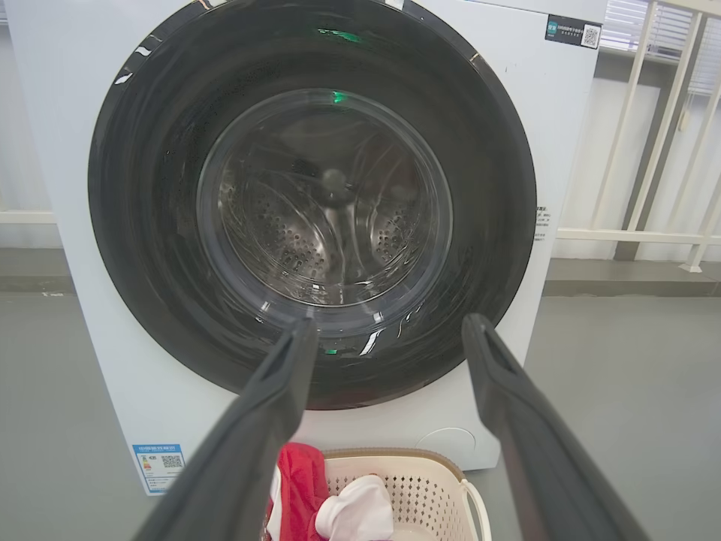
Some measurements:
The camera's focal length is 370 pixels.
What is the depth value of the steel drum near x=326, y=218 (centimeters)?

48.4

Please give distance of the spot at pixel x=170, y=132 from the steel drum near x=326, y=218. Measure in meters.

0.187

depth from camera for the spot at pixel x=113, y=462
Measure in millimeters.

686

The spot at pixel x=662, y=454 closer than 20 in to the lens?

no

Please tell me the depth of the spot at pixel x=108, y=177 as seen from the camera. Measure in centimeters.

38.5

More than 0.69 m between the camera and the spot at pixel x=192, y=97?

no

